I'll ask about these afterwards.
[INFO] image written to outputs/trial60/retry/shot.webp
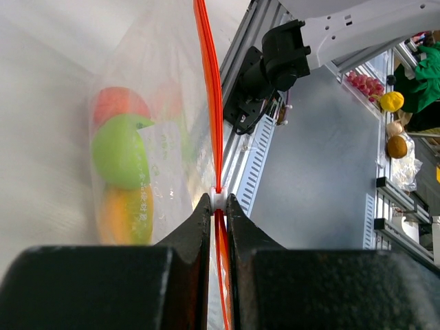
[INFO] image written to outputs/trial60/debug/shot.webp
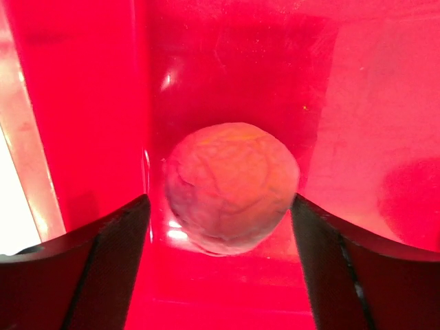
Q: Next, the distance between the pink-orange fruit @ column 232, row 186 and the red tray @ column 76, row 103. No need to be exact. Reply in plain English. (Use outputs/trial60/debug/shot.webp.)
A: The actual distance between the pink-orange fruit @ column 232, row 186 and the red tray @ column 76, row 103 is close to 73 mm.
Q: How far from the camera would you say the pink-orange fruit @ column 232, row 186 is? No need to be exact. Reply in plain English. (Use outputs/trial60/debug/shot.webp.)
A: The camera's distance to the pink-orange fruit @ column 232, row 186 comes out to 125 mm.
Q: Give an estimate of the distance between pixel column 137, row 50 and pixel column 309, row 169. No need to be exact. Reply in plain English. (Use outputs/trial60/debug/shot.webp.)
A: The actual distance between pixel column 137, row 50 and pixel column 309, row 169 is close to 119 mm.
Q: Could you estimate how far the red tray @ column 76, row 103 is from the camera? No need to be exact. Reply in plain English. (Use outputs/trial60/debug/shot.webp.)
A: The range from the camera to the red tray @ column 76, row 103 is 99 mm.
